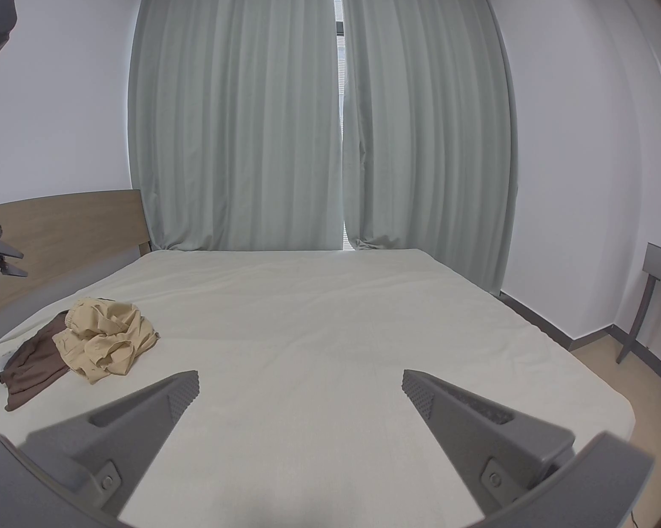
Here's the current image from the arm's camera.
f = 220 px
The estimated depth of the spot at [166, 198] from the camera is 49.1 in.
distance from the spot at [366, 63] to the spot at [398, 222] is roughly 41.8 in
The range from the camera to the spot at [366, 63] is 42.8 in.
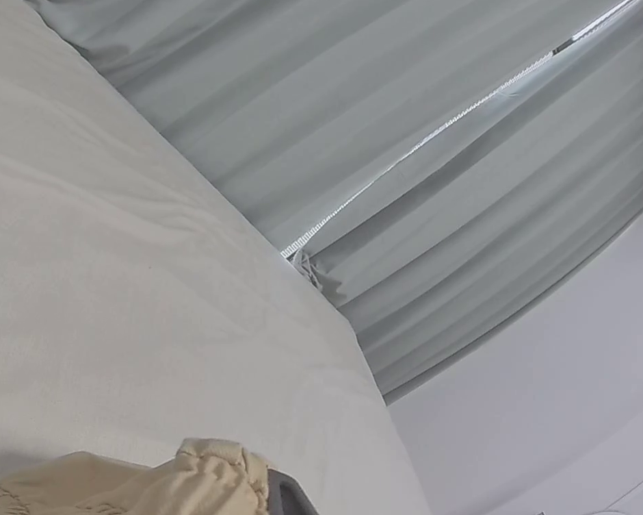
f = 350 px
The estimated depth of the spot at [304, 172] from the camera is 50.0 in.
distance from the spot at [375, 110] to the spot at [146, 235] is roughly 37.7 in
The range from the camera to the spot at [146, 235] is 20.5 in.
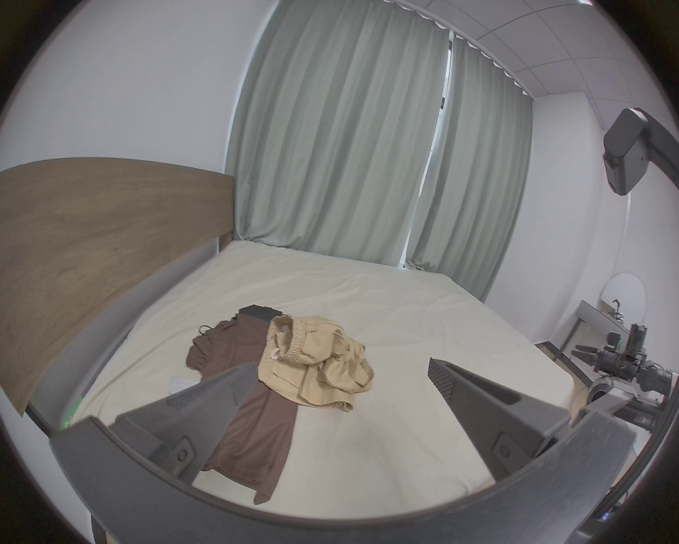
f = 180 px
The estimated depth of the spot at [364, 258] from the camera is 61.7 in.
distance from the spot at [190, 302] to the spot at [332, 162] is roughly 48.3 in
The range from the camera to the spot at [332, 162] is 47.7 in.
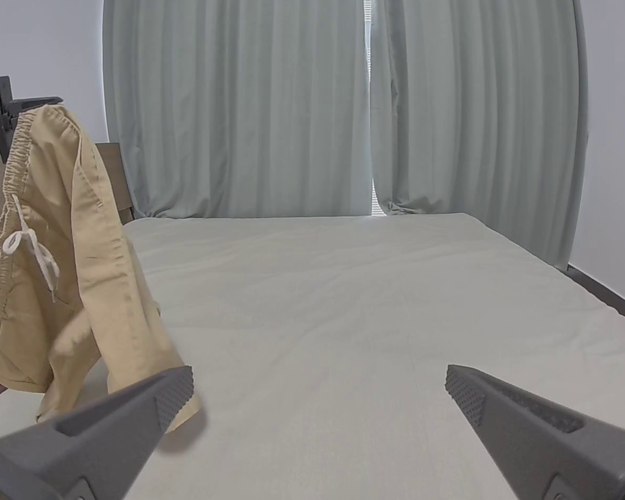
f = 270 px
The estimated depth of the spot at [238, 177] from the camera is 56.1 in.
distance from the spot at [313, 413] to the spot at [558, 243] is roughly 73.9 in
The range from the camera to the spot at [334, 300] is 26.5 in.
